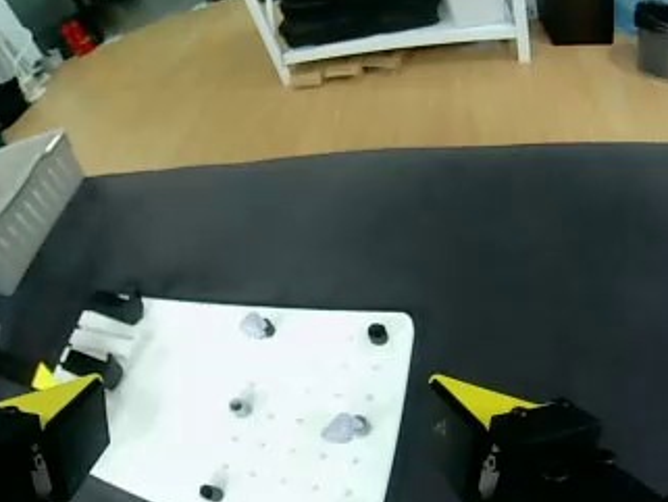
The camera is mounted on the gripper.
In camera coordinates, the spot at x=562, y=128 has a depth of 1.380m.
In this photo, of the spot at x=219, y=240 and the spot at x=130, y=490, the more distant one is the spot at x=219, y=240.
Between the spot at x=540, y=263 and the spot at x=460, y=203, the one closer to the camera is the spot at x=540, y=263.
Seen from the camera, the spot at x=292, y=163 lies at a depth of 0.431m.
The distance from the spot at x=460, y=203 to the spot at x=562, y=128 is 1.325m.
